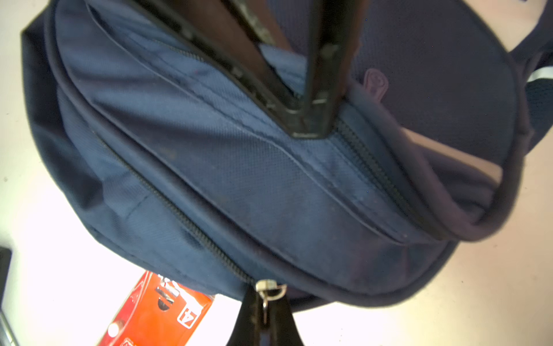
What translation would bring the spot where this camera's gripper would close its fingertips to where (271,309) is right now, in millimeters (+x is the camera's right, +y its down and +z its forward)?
(3, -4, -25)

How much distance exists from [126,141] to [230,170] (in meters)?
0.049

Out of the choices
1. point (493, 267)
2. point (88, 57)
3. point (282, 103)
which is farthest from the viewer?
point (493, 267)

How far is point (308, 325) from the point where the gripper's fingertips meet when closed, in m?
0.162

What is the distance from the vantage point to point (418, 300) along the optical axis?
0.205m

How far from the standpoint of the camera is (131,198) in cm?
9.7

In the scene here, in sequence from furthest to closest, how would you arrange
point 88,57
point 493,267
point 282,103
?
point 493,267, point 88,57, point 282,103

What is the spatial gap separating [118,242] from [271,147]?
103 millimetres

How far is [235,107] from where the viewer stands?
0.077 meters

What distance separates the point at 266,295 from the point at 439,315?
24.4 centimetres

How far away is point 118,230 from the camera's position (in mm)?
108

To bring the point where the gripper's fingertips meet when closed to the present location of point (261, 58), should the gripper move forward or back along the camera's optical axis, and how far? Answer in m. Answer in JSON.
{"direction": "back", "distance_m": 0.030}

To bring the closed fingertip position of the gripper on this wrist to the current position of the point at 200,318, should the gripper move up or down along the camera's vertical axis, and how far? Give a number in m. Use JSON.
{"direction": "down", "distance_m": 0.099}

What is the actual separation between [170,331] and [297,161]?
242mm

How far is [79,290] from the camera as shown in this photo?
22.1 cm

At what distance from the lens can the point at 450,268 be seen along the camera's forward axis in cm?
20.5

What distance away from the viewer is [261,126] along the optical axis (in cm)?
7.7

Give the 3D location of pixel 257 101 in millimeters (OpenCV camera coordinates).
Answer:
(-3, -21, 62)

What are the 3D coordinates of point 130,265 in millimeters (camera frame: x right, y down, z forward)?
(-155, 100, 221)

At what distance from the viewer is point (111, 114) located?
0.088 metres

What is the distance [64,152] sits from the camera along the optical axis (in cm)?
10.9

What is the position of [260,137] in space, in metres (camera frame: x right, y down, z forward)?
(-0.002, -0.013, 0.077)

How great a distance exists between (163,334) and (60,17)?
0.876ft

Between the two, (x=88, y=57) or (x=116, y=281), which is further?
(x=116, y=281)

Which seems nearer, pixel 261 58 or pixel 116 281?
pixel 261 58

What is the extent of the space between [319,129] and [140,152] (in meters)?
0.073

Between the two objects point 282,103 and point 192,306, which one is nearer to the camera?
point 282,103
